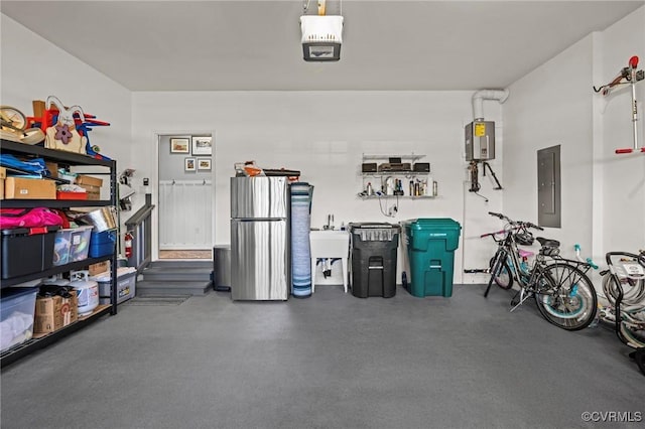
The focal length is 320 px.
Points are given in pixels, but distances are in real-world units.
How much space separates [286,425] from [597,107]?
13.1ft

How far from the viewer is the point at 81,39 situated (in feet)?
11.1

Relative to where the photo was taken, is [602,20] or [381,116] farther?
[381,116]

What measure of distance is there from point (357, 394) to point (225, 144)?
401cm

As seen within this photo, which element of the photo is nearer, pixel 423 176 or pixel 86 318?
pixel 86 318

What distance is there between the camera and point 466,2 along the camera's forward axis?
2.76 metres

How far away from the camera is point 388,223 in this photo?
4730 millimetres

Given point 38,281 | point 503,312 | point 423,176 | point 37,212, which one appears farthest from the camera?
point 423,176

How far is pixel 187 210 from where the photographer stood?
664cm

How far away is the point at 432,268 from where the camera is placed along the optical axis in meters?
4.20

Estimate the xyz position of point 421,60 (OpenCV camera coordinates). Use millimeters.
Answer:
(1198, -1854, 3879)

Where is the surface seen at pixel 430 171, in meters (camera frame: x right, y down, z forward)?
(1.65, -0.65, 4.90)

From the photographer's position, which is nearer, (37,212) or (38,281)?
(37,212)

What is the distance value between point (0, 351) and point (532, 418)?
11.7 feet

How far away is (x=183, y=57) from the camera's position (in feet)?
12.4

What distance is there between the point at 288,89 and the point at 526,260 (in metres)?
3.97

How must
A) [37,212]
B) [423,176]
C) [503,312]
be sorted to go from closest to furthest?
[37,212] < [503,312] < [423,176]

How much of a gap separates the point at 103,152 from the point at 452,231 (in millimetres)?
4752

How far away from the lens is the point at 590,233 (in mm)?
3271

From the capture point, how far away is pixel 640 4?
2783 millimetres

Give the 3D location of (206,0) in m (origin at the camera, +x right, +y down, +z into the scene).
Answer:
(-0.98, -1.81, 2.72)

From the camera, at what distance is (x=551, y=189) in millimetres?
3809

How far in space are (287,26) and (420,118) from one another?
258cm
